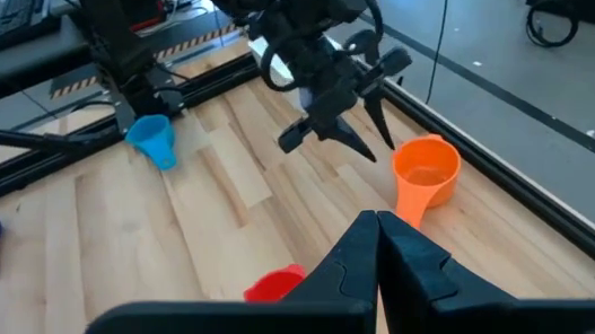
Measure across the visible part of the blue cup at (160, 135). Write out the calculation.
Physical size ≈ 6.5 cm
Endpoints: (146, 154), (170, 125)
Apparent size = √((170 - 146)² + (154 - 125)²) = 38 px
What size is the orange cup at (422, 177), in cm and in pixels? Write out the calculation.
Physical size ≈ 9.0 cm
Endpoints: (396, 152), (446, 201)
Apparent size = √((446 - 396)² + (201 - 152)²) = 70 px
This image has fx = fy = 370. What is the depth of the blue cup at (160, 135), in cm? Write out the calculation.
Distance = focal length · physical size / apparent size = 370 · 6.5 / 38 = 63.3 cm
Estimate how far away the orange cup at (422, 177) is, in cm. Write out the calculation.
Distance = focal length · physical size / apparent size = 370 · 9.0 / 70 = 47.6 cm
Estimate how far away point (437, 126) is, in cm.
55.9
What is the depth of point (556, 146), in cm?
158.5
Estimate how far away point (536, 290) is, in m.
0.386
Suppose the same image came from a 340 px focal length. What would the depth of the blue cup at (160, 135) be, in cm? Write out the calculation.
Distance = focal length · physical size / apparent size = 340 · 6.5 / 38 = 58.2 cm
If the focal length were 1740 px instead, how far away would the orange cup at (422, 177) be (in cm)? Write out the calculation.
Distance = focal length · physical size / apparent size = 1740 · 9.0 / 70 = 223.7 cm
